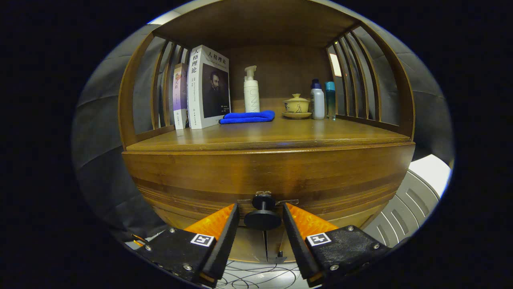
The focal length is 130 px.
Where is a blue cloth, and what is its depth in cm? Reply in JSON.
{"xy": [262, 117], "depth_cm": 31.4}
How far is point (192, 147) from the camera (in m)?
0.134
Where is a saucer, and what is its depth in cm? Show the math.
Position in the image: (298, 115)
Endpoints: (283, 115), (310, 115)
Size in the image = 310 - 283 = 27 px
Real size: about 7.5 cm
Depth = focal length * real size / size in the image = 130 * 7.5 / 27 = 36.1 cm
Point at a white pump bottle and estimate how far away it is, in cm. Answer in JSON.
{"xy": [251, 100], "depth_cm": 35.3}
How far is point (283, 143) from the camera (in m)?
0.128
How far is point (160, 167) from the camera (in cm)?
14.0
